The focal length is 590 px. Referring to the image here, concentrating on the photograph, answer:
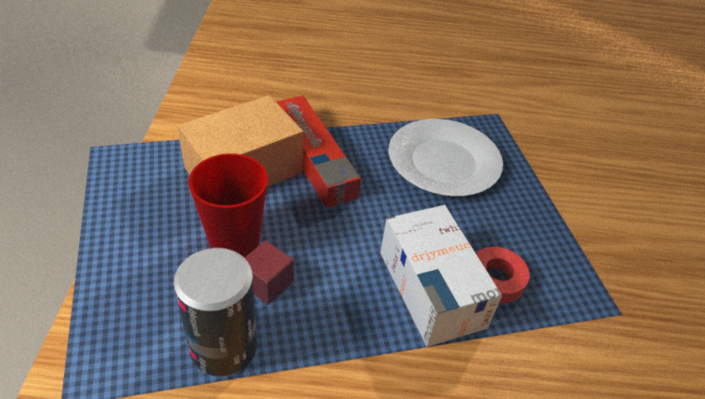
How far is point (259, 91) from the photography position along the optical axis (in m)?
0.90

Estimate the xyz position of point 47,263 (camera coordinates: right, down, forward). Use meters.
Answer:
(-0.743, 0.155, 1.449)

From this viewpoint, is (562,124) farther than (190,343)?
Yes

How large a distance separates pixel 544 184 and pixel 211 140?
440mm

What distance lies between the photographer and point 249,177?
0.66 meters

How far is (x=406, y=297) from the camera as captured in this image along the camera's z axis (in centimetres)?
64.3

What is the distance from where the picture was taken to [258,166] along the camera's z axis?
2.092 ft

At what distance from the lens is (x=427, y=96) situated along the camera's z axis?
0.92 meters

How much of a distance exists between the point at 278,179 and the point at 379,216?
0.14 metres

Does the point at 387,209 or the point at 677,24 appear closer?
the point at 387,209

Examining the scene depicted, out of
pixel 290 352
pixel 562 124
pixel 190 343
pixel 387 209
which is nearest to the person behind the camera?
pixel 190 343

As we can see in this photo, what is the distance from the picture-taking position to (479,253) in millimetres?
683

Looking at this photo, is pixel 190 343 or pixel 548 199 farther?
pixel 548 199

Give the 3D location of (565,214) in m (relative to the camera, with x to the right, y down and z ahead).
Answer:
(0.275, 0.019, 0.767)

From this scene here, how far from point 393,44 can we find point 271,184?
0.40 m

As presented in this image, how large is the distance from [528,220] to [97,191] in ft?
1.76

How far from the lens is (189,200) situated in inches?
28.79

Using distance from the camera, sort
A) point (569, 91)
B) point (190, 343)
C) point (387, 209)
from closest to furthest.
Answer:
point (190, 343) < point (387, 209) < point (569, 91)

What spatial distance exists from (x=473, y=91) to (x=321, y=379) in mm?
548

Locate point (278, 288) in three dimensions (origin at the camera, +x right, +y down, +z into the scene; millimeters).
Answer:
(-79, 95, 635)

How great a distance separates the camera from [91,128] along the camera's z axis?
180.1 centimetres

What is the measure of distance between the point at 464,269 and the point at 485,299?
0.04 m

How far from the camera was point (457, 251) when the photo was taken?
0.63 m
